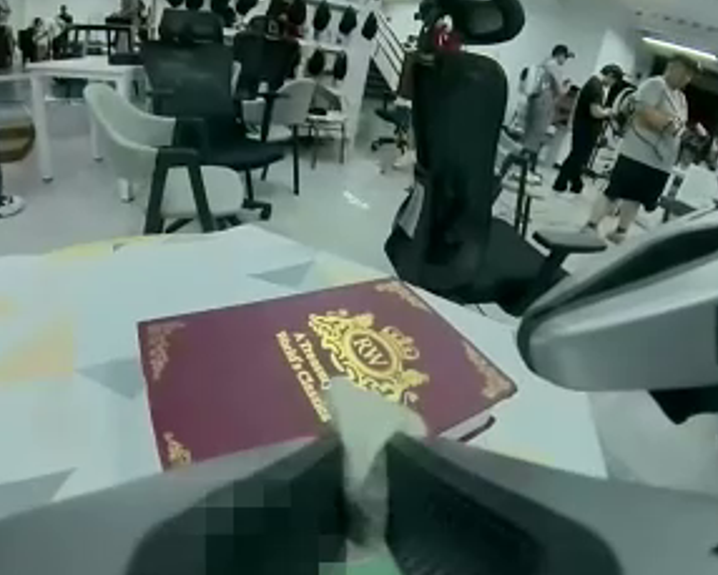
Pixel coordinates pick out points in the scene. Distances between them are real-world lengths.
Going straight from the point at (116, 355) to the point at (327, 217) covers 2.07 meters.
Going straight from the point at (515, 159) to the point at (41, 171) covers 3.02 meters.
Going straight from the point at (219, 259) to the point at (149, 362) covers 0.20 meters.
